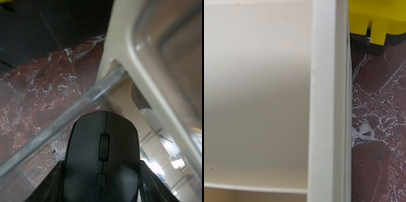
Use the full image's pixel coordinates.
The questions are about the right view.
what depth is the spot at (397, 153) at
Use m. Roughly is fine.
Answer: Estimated at 0.35 m.
Okay, how far behind the spot at (328, 36) does the spot at (355, 145) sit? Use m. Roughly is fine.
Answer: 0.27 m.
Please report the distance between the lens and the spot at (319, 130). Use m. Roughly is fine.
Answer: Its depth is about 0.09 m.
Any idea how far the spot at (274, 31) is from the spot at (220, 61)? Use m. Roughly is fine.
Answer: roughly 0.04 m
